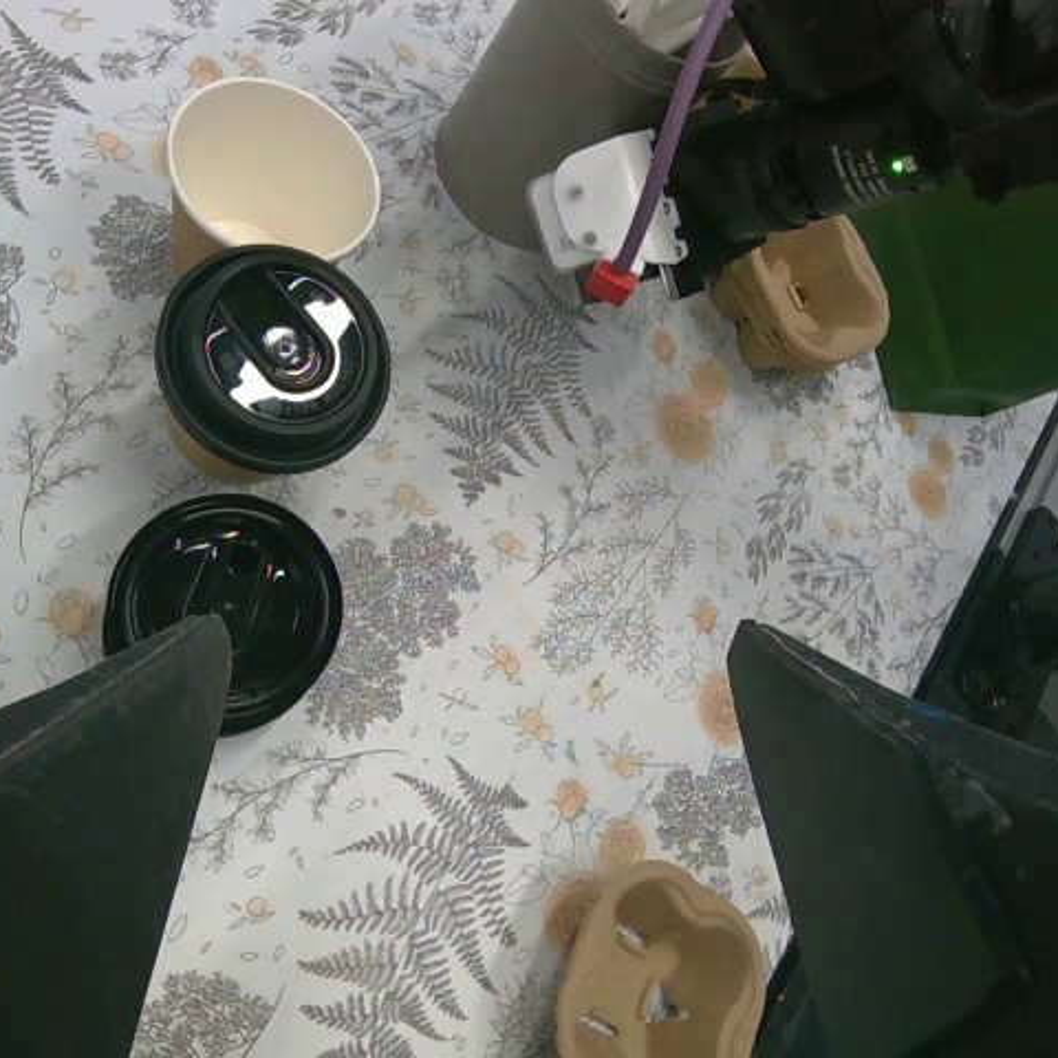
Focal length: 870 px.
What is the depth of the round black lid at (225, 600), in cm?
33.3
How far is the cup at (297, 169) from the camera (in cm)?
36.7
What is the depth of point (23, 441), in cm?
37.0
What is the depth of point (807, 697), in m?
0.116
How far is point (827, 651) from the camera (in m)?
0.544
